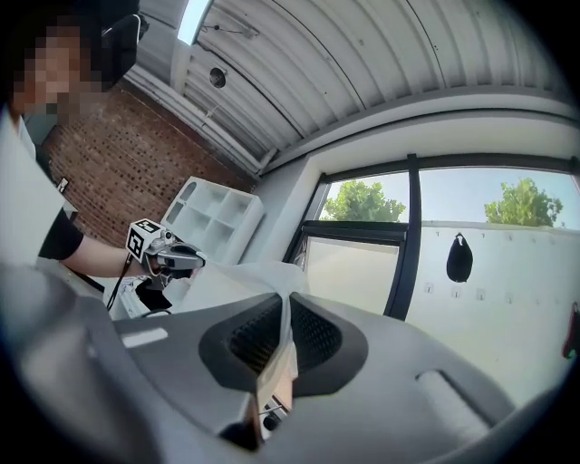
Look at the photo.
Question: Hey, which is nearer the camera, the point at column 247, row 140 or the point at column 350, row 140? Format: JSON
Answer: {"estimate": "point at column 350, row 140"}

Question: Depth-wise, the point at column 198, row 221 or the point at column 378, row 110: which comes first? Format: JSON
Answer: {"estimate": "point at column 378, row 110"}

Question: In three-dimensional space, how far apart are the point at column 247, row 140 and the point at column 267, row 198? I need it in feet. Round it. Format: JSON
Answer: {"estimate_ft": 4}

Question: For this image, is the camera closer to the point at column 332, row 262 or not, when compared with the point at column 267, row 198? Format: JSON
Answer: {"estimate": true}

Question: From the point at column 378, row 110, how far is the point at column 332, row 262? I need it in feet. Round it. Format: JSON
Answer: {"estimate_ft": 4}

